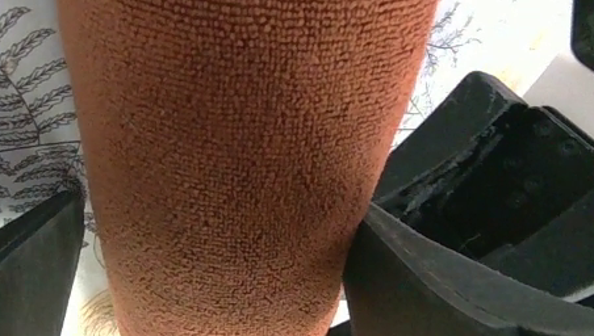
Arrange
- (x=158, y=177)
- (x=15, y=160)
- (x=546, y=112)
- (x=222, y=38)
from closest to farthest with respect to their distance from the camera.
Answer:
(x=222, y=38), (x=158, y=177), (x=15, y=160), (x=546, y=112)

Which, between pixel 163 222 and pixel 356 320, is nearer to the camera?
pixel 163 222

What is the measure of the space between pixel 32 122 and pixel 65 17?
4.0 cm

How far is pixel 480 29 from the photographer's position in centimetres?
31.0

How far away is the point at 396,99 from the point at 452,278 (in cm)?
3.1

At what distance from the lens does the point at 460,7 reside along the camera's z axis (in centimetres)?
27.5

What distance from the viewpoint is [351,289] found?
136 millimetres

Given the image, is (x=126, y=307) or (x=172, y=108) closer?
(x=172, y=108)

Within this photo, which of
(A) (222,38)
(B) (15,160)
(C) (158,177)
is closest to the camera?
(A) (222,38)

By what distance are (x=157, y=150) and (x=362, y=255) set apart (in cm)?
5.2

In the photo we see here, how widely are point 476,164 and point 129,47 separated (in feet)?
0.488

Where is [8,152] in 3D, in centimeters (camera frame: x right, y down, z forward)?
(-6.6, -0.3, 12.1)

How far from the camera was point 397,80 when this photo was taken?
3.80 inches

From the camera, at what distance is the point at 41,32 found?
112 mm

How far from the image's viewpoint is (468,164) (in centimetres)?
20.1

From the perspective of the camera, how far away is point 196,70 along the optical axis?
84mm

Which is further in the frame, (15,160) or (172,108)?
(15,160)

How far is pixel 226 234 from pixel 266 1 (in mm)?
51

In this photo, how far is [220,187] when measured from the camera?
0.102 meters

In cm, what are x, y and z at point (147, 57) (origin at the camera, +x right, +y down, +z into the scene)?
(-2.3, -1.7, 8.4)

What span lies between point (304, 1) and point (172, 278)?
0.228 feet

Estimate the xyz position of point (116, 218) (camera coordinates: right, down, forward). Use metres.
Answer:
(-0.038, 0.011, 0.115)

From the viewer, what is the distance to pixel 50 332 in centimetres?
12.0
